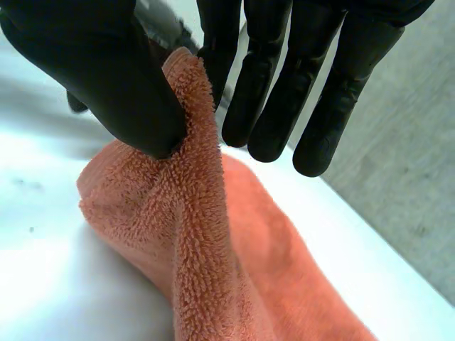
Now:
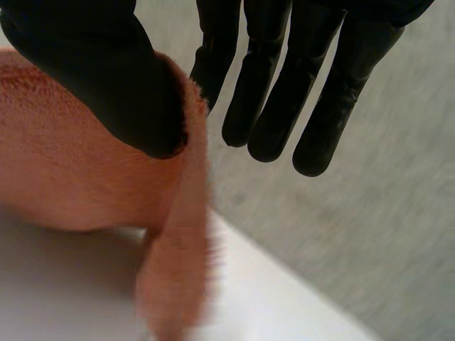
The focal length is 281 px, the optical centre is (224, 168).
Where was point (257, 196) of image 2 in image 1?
[447, 236]
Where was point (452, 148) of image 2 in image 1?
out of view
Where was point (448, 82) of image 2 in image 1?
out of view
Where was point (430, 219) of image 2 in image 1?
out of view
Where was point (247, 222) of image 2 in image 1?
[426, 261]
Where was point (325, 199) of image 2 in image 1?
out of view
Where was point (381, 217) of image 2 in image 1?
out of view
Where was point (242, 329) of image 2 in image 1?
out of view
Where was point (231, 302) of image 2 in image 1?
out of view
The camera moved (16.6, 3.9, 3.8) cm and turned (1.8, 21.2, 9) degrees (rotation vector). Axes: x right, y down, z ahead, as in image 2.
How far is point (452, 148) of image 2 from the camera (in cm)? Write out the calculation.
Match in image 1: out of view, so can't triangulate
Depth ≈ 53.4 cm
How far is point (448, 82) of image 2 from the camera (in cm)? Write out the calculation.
Match in image 1: out of view, so can't triangulate
Depth ≈ 53.2 cm
